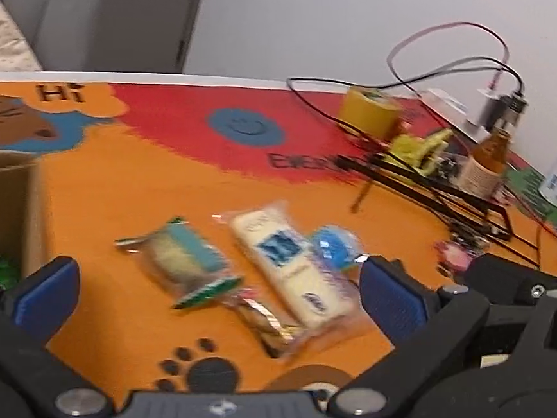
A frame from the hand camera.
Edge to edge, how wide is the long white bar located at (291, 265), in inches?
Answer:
roughly 1.6 inches
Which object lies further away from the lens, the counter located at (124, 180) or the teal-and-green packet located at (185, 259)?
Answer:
the counter
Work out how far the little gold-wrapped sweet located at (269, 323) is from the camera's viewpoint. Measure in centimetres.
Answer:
roughly 30.4 centimetres
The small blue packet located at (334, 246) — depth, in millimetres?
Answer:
roughly 375 millimetres
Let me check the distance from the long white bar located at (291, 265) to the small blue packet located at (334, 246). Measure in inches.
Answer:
roughly 2.0 inches
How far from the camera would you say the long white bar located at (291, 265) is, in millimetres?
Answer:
roughly 344 millimetres
